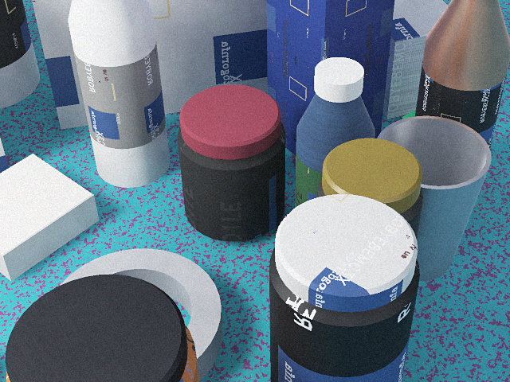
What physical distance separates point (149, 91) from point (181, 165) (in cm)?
6.4

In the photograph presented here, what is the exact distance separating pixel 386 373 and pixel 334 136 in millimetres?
156

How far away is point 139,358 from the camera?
373 millimetres

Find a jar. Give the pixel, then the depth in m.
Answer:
(342, 292), 0.383 m

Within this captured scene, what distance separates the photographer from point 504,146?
692 mm

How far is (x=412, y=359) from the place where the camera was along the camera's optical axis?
0.536 m

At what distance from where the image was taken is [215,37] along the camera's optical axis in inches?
27.22

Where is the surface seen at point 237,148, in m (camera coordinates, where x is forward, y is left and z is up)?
(0.553, 0.011, 0.028)

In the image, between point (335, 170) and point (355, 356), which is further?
point (335, 170)

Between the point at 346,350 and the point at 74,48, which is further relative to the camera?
the point at 74,48

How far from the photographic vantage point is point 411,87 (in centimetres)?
70.6

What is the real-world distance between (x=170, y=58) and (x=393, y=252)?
1.165ft

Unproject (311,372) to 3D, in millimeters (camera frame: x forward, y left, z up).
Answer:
(424, -29, -92)

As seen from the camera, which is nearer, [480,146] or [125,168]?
[480,146]

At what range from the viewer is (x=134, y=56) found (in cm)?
58.6

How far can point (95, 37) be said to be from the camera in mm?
570

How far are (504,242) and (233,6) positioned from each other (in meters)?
0.282

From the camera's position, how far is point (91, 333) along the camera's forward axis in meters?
0.384
